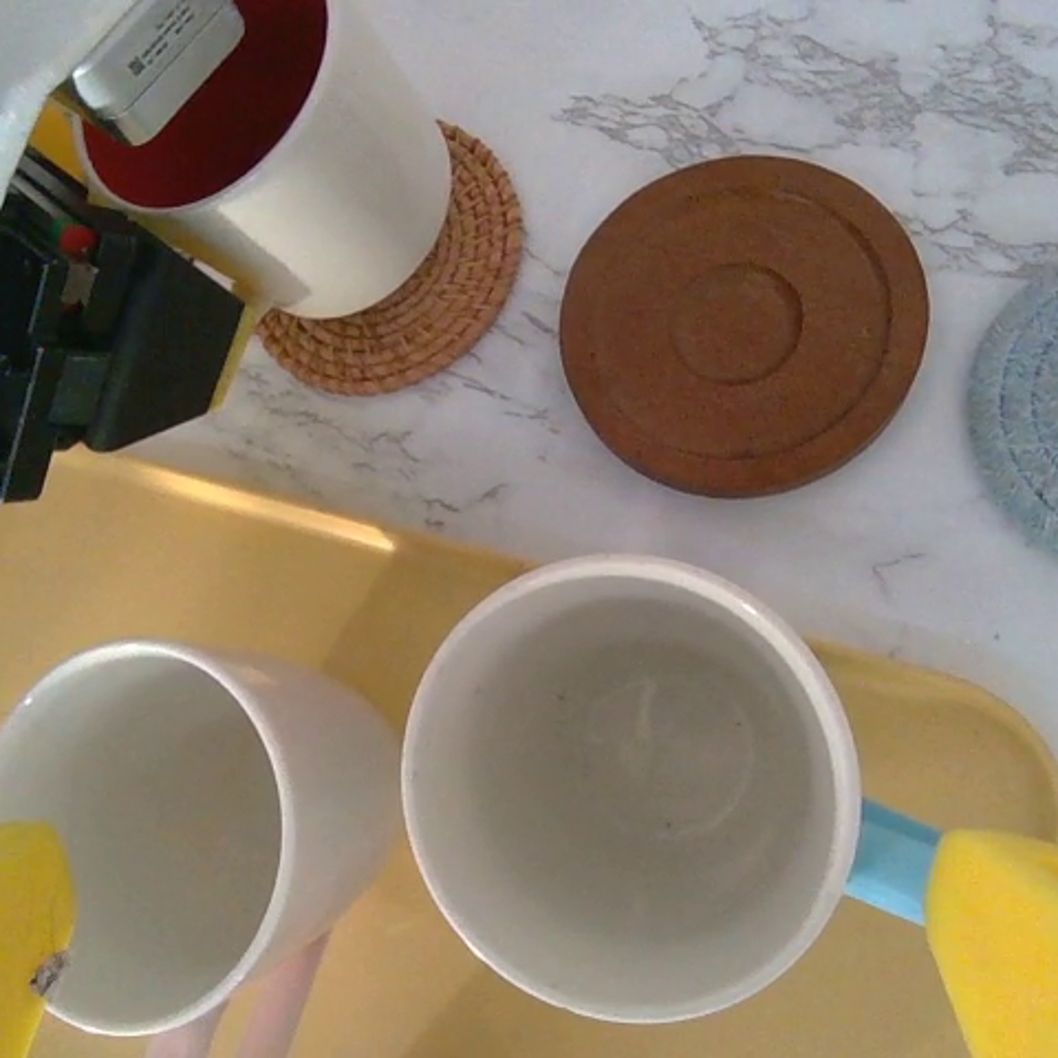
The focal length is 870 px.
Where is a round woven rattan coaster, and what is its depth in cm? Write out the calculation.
Pixel: (452, 274)
Opposite edges: (319, 387), (507, 177)
Apparent span = √((507 − 319)² + (387 − 177)²) = 282 px
Real span ≈ 9.9 cm
Distance from the camera = focal length × real span / apparent span = 870 × 9.9 / 282 = 30.5 cm
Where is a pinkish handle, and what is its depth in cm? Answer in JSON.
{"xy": [278, 1003], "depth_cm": 22.1}
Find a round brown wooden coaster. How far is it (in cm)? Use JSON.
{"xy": [741, 325], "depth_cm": 26.7}
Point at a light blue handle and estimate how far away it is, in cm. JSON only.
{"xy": [891, 860], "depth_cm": 15.1}
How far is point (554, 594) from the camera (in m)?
0.172
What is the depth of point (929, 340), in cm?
25.8
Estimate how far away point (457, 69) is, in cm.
32.2
